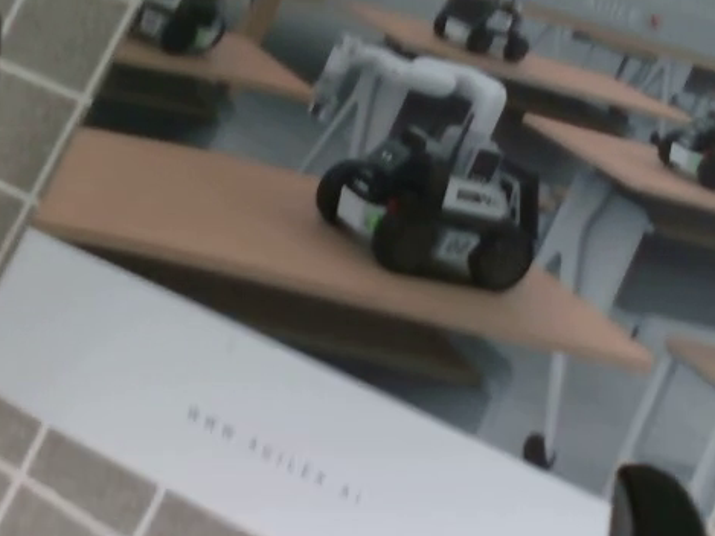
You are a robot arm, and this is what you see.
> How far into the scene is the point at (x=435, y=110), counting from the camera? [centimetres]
Close to 27.2 centimetres.
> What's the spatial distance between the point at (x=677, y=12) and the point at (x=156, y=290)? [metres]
I'd say 0.173 metres.
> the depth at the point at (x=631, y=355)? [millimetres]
245 millimetres.
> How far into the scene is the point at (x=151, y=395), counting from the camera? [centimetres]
It's 27.8 centimetres away.
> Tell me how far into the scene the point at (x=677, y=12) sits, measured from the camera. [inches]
Its depth is about 10.4 inches.
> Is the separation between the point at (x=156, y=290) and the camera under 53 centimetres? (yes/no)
yes
